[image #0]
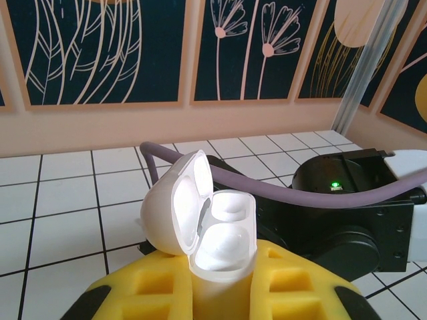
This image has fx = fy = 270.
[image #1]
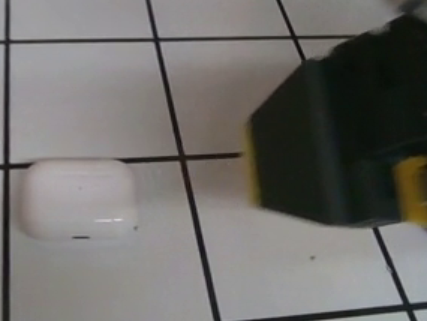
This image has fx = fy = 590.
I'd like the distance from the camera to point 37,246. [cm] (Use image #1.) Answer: Around 29.4 centimetres.
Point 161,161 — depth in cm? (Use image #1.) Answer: That's 34.0 centimetres.
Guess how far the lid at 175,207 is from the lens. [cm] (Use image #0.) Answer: About 7.2 centimetres from the camera.
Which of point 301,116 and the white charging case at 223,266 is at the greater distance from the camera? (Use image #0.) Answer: point 301,116
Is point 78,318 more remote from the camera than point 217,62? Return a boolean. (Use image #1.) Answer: False
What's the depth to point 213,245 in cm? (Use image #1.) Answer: Its depth is about 31.4 centimetres.
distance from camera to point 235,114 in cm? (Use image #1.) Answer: Its depth is about 37.2 centimetres.
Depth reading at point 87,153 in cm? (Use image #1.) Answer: It's 33.3 centimetres away.
